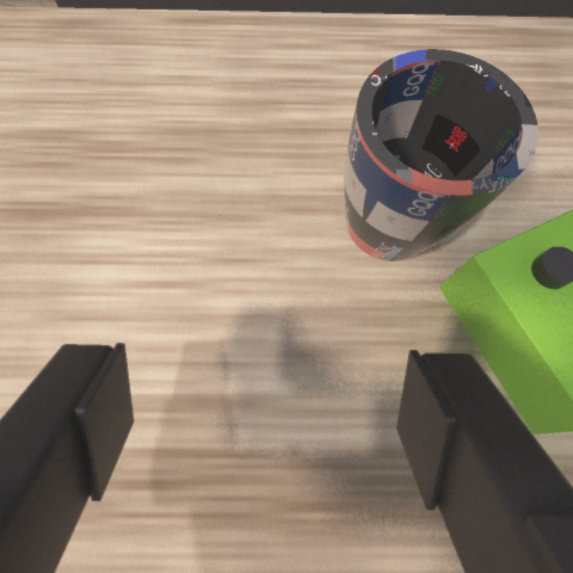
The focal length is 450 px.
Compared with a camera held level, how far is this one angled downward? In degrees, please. 69
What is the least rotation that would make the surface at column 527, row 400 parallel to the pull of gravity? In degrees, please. 0
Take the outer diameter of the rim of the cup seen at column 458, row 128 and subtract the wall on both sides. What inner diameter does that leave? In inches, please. 2
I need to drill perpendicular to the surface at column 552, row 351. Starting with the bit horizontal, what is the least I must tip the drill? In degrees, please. 90
